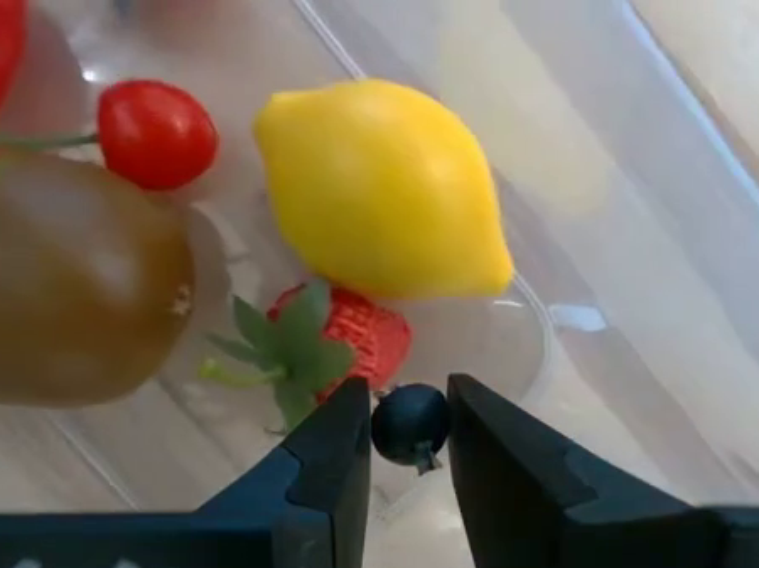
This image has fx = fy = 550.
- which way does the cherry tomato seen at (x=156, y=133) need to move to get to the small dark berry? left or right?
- right
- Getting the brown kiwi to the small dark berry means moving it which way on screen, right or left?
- right
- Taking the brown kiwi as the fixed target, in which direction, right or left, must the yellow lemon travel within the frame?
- left
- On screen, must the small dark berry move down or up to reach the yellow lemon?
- up
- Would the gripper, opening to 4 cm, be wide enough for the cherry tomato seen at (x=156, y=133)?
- yes
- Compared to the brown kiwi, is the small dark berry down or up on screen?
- down
